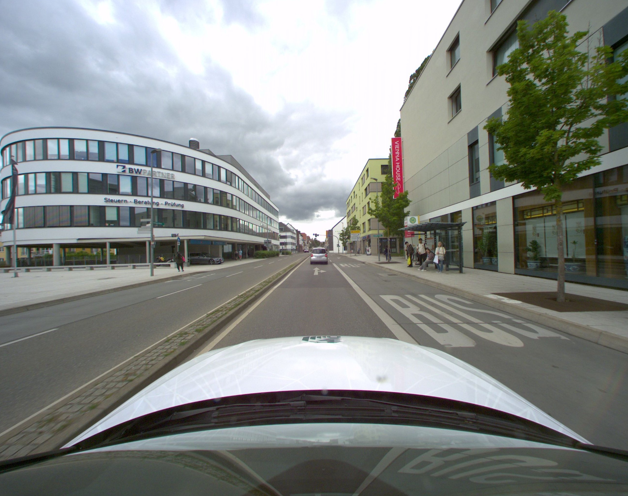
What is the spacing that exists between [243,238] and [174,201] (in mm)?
13751

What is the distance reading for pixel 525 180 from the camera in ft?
21.1

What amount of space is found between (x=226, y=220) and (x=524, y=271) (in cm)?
4011

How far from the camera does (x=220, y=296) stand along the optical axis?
7.83 metres

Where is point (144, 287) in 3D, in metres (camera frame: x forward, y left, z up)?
(11.61, 8.19, -1.87)

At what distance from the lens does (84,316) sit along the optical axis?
6084 millimetres

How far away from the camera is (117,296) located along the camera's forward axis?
9247 millimetres

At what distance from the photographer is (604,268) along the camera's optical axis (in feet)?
23.1

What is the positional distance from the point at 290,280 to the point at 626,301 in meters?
10.2

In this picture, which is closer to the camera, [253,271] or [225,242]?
[253,271]

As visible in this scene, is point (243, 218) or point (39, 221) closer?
point (39, 221)

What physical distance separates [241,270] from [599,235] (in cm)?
1891

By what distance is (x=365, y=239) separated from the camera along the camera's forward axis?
44.4 meters

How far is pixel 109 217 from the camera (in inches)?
1080

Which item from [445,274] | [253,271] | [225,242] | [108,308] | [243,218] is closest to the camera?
[108,308]

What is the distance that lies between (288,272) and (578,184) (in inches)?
507

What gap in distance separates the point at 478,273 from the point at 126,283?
1695cm

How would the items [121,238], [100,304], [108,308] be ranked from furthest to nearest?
[121,238], [100,304], [108,308]

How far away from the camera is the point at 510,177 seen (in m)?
6.90

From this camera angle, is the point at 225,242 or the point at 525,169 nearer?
the point at 525,169

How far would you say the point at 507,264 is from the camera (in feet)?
34.7

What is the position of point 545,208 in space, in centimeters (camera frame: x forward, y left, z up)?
(916, -917, 153)

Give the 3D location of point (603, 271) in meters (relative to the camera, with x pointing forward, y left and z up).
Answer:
(7.08, -8.90, -0.71)
